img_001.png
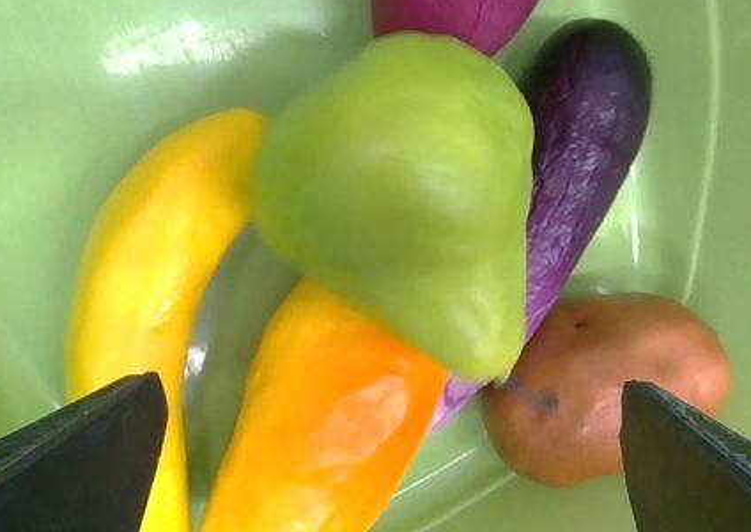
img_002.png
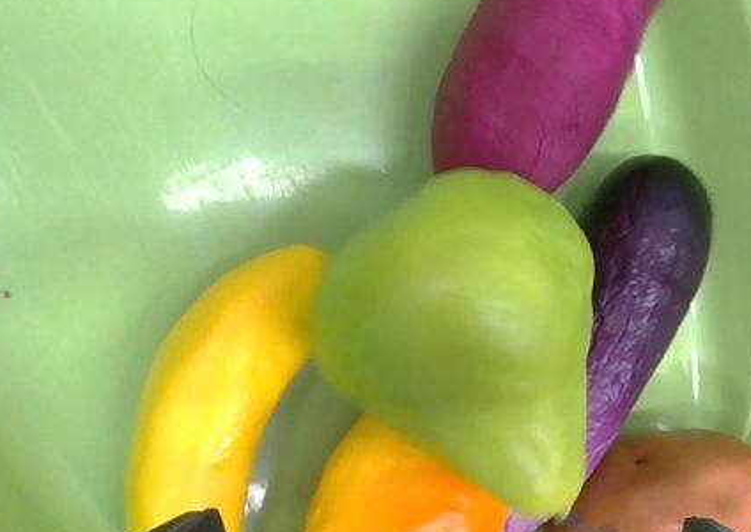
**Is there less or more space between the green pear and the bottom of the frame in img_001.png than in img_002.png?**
more

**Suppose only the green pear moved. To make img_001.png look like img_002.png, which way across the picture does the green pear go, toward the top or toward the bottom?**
toward the bottom

